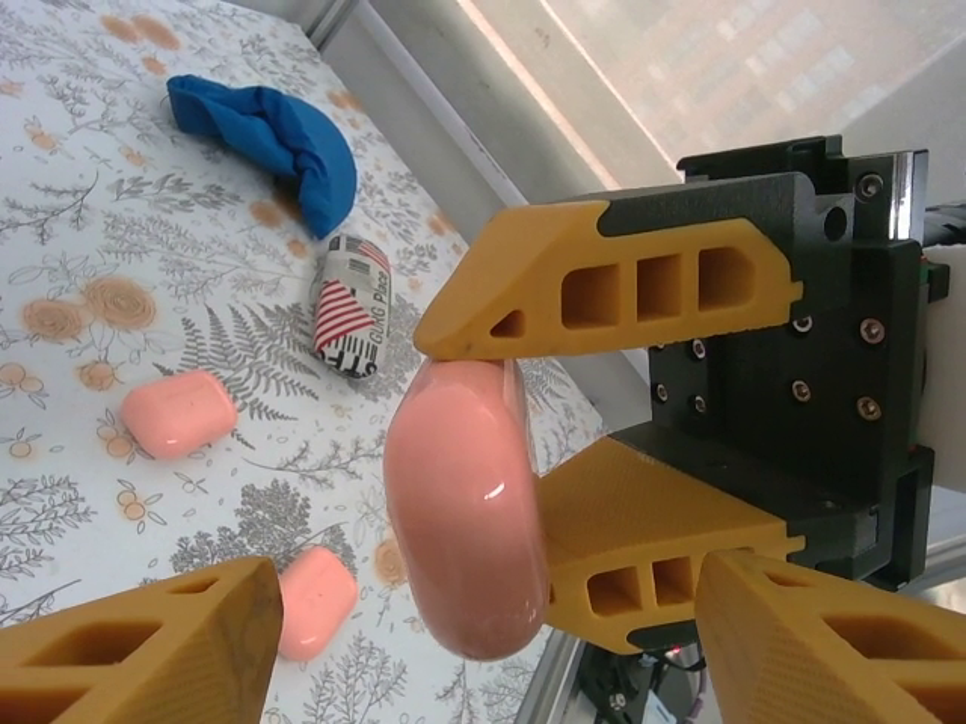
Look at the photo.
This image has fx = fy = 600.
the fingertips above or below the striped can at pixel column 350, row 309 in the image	Below.
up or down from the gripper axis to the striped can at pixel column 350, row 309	Down.
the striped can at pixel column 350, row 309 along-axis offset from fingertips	37.3 cm.
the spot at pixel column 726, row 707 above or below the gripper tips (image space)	Below.
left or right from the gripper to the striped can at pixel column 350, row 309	Left.
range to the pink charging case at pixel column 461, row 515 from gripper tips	2.2 cm.
